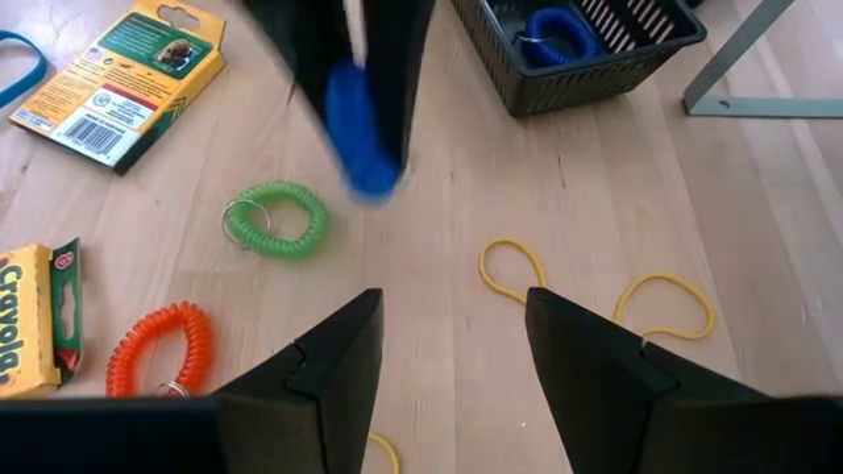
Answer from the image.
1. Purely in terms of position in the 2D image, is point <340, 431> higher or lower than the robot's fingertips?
Lower.
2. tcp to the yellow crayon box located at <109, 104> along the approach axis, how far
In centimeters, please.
15.7 cm.
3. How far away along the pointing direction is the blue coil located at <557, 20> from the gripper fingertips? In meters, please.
0.225 m.
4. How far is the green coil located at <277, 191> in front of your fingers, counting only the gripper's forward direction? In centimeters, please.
13.0 cm.
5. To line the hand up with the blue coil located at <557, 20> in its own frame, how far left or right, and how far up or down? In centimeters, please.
Right by 8.3 cm, then up by 9.0 cm.
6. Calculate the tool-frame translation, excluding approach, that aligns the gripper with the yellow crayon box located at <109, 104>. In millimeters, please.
Left by 188 mm, then up by 39 mm.
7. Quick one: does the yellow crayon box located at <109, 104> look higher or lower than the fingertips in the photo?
Higher.
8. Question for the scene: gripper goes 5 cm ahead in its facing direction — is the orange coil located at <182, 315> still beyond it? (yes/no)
Yes.
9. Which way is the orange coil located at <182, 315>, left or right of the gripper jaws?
Left.
